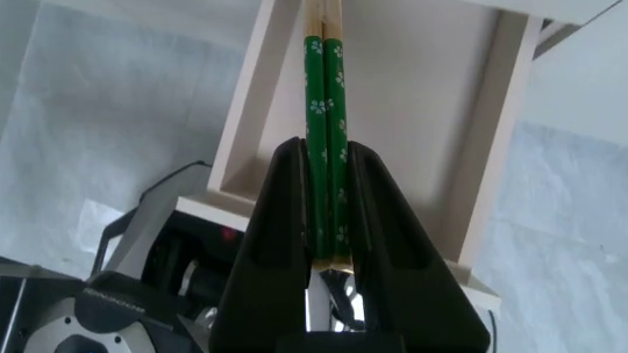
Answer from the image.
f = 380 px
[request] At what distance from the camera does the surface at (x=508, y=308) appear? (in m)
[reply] 0.914
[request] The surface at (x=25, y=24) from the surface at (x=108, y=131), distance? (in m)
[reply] 0.354
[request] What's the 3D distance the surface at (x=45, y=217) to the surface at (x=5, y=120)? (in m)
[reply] 0.304
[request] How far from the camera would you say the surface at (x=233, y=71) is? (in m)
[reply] 0.936
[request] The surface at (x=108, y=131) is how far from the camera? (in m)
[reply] 1.012
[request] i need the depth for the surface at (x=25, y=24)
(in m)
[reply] 0.951
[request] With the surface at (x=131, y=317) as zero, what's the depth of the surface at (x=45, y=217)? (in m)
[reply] 0.738
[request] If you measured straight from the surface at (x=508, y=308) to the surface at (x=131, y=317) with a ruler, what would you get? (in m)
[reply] 0.866
